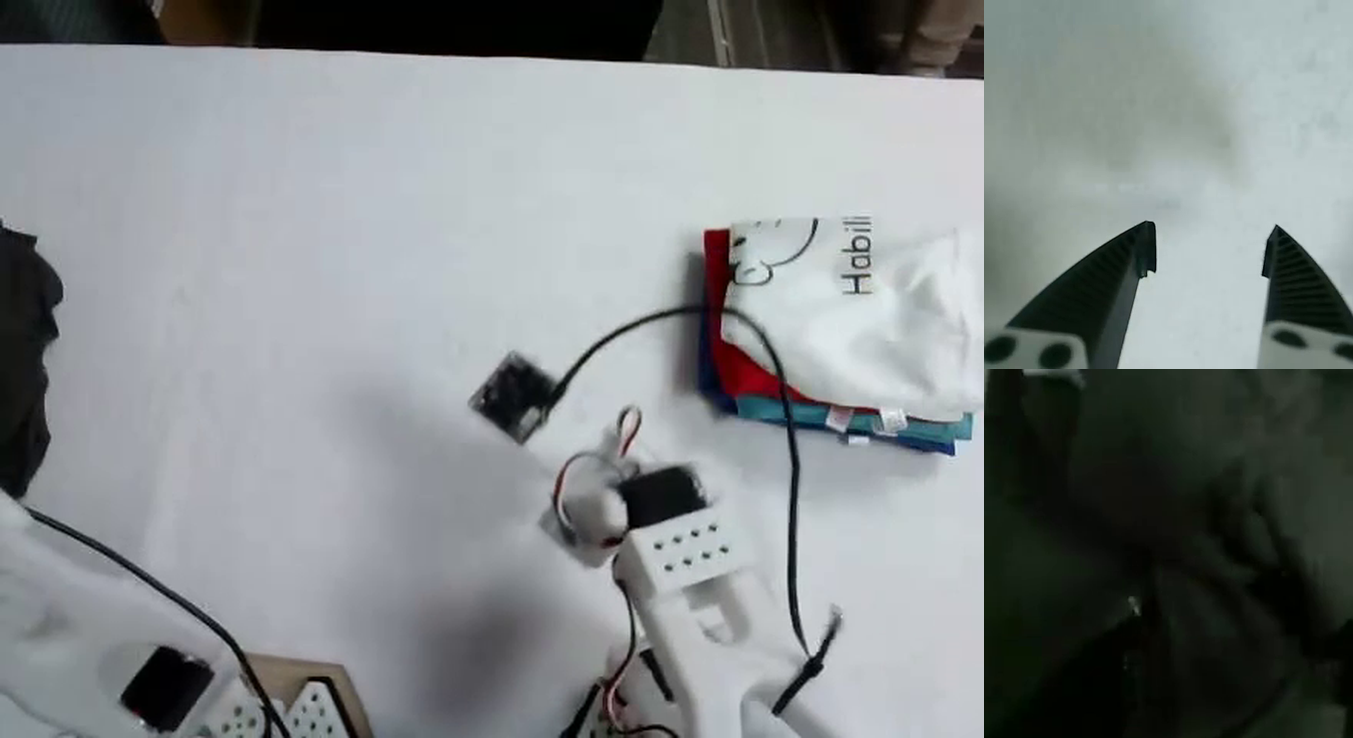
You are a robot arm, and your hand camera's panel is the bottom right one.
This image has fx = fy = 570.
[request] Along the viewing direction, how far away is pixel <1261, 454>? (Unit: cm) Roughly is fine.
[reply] About 13 cm from the camera.
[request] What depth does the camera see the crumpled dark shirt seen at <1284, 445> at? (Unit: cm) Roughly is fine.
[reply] Roughly 13 cm from the viewpoint.
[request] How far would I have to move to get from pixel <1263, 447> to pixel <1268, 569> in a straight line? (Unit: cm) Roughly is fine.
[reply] Roughly 3 cm in a straight line.
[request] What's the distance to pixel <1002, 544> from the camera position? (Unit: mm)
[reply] Close to 146 mm.
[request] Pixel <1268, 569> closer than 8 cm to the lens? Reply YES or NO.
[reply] NO
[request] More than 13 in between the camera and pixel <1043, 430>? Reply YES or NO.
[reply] NO
